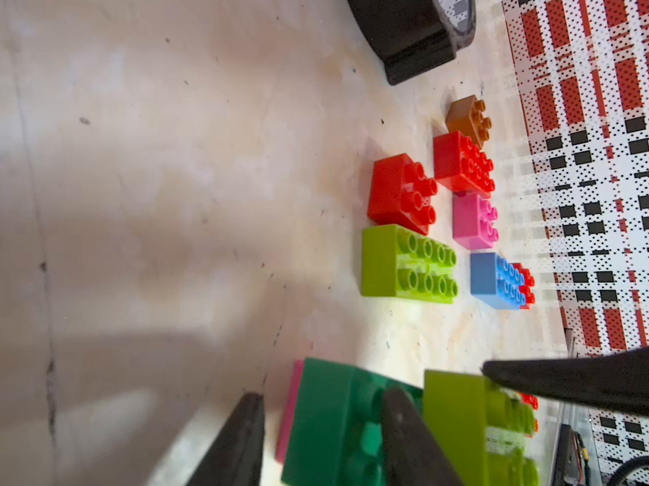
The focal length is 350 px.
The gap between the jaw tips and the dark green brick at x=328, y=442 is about 0.008 meters.
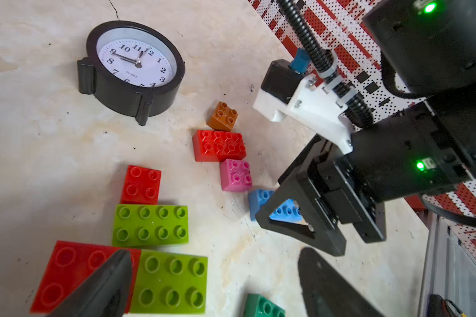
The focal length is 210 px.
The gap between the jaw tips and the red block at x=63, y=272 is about 0.086 meters.
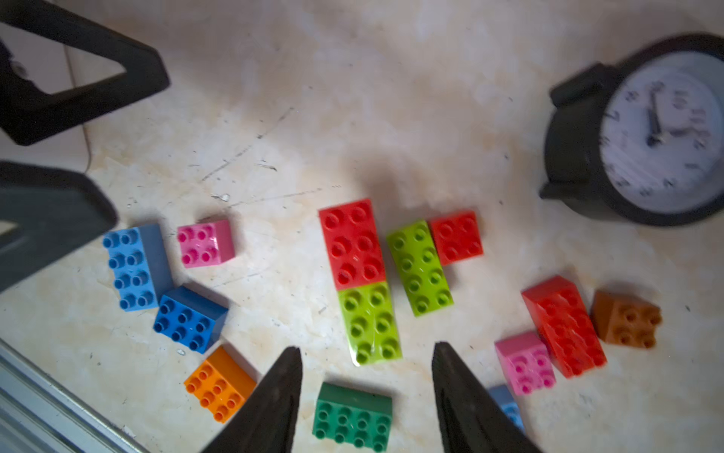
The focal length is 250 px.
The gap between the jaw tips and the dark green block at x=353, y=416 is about 0.149 meters.
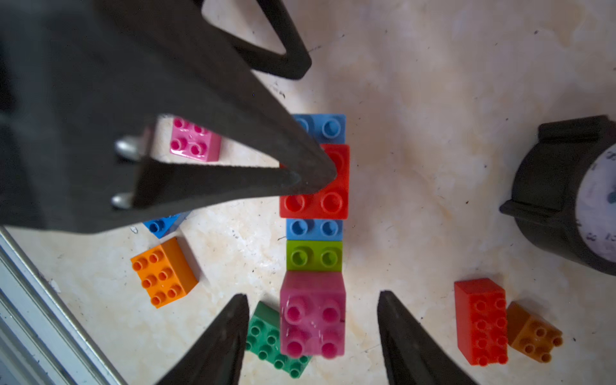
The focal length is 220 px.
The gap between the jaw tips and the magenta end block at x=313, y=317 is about 0.006 meters.
